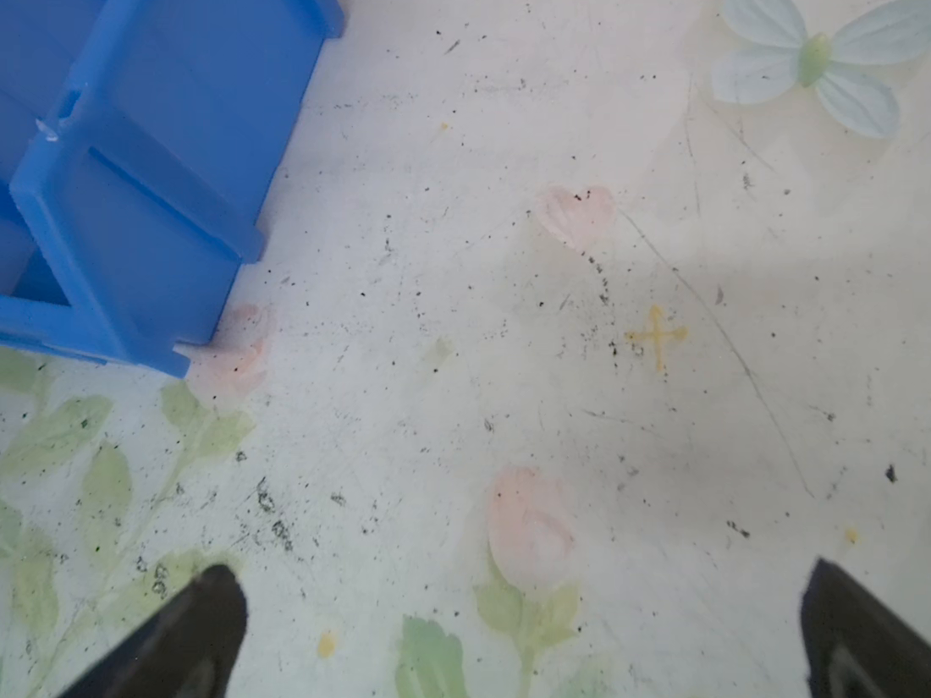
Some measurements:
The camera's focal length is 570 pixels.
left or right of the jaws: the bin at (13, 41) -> Left
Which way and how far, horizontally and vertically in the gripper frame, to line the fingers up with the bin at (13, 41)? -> 25.8 cm left, 5.5 cm up
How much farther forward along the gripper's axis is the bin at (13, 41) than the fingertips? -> 25.3 cm
